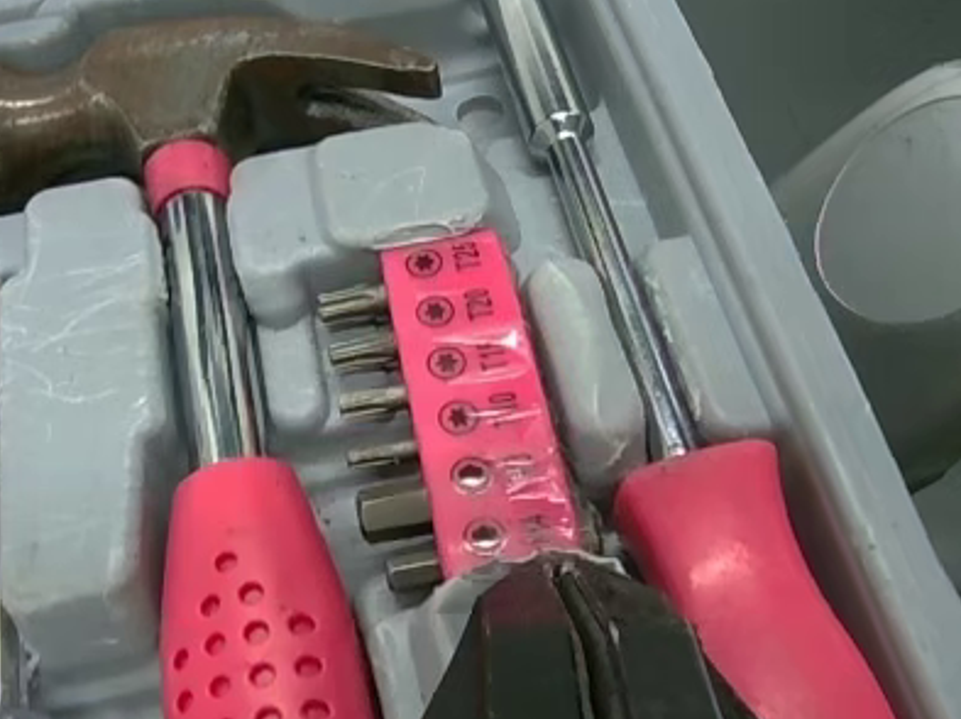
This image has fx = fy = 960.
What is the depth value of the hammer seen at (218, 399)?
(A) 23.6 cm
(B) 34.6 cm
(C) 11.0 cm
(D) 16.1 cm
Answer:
C
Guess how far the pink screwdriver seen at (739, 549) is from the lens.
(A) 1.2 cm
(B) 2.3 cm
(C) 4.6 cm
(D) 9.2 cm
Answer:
D
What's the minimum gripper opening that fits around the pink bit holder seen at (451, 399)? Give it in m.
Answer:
0.015 m
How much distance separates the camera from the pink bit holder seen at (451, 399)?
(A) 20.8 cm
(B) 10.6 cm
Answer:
B
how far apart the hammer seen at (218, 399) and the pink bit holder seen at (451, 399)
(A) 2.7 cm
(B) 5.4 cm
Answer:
A
